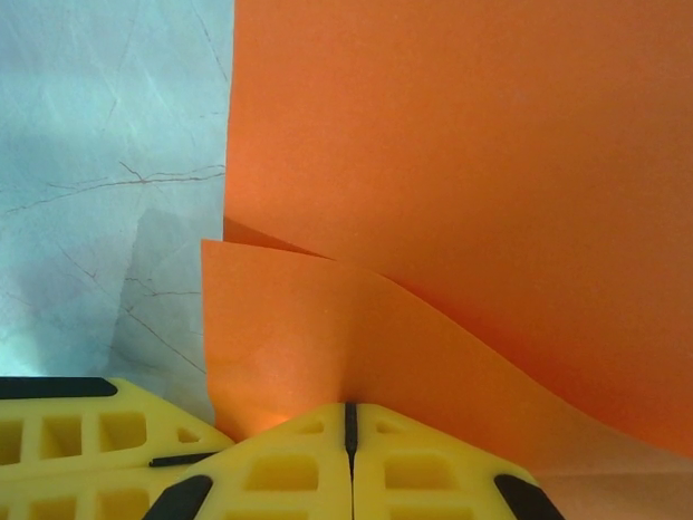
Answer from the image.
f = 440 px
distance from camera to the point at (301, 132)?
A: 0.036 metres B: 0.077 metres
B
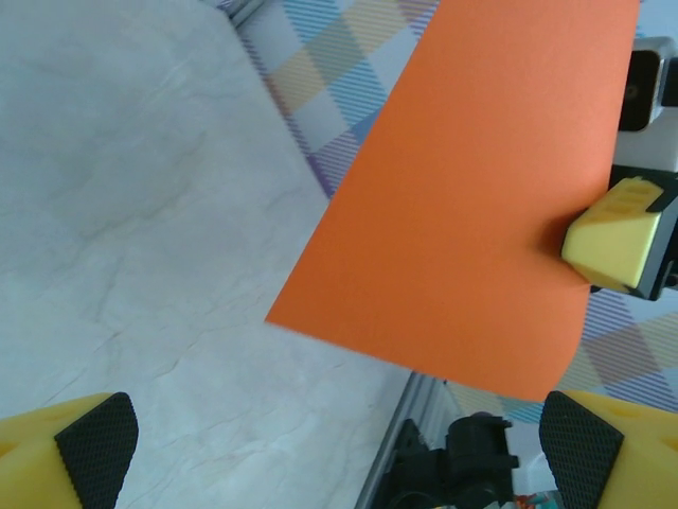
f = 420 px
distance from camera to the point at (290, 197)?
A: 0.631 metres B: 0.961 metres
A
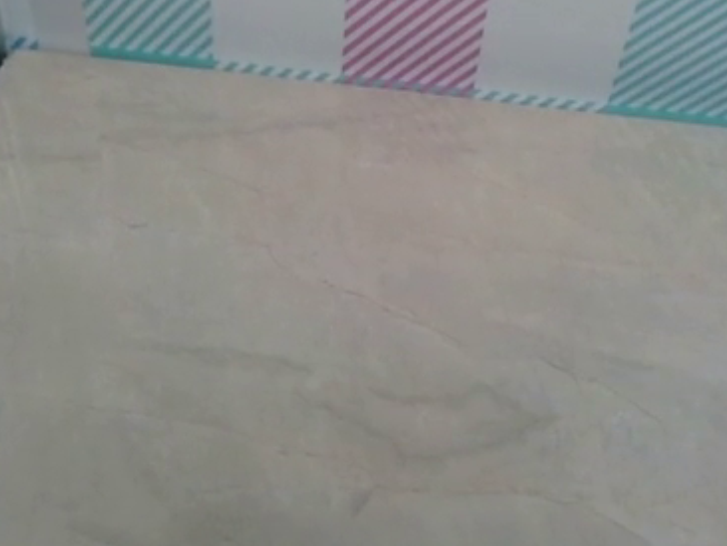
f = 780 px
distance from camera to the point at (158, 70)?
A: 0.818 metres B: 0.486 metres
B
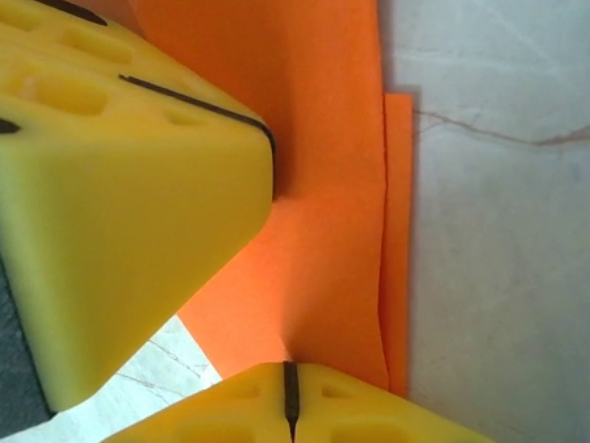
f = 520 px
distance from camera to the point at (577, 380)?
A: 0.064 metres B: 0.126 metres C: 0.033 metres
A
